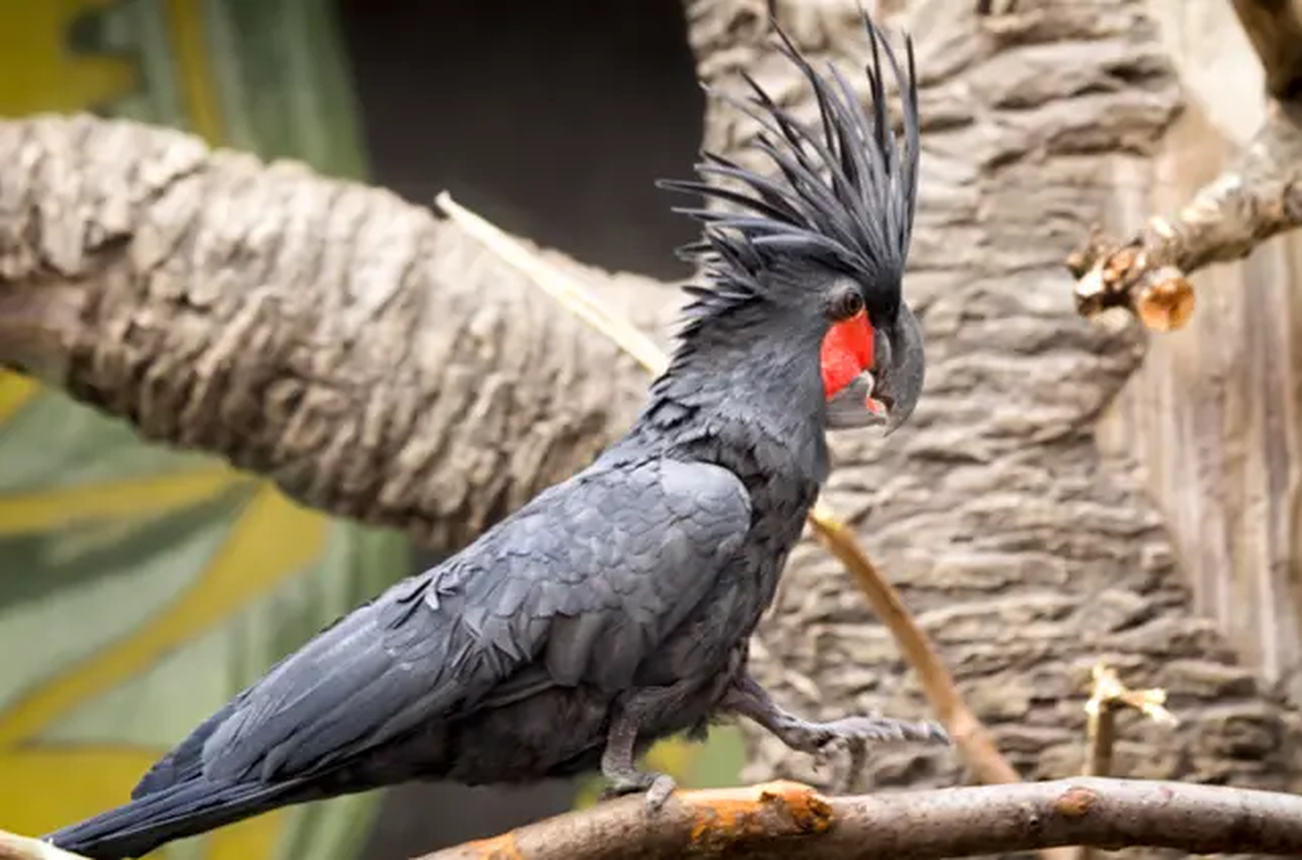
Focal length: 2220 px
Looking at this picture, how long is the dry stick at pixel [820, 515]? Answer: 450mm
